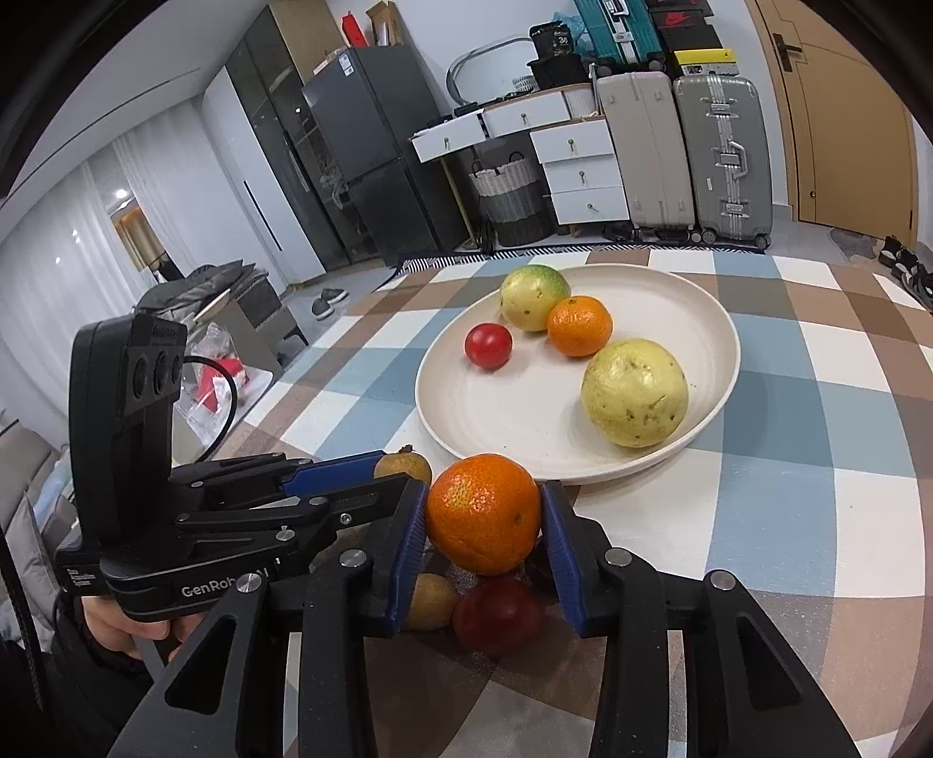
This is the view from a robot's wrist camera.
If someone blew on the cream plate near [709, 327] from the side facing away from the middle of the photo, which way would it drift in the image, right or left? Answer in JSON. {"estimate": "left"}
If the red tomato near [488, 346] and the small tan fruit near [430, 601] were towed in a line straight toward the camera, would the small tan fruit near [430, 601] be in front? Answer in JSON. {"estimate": "yes"}
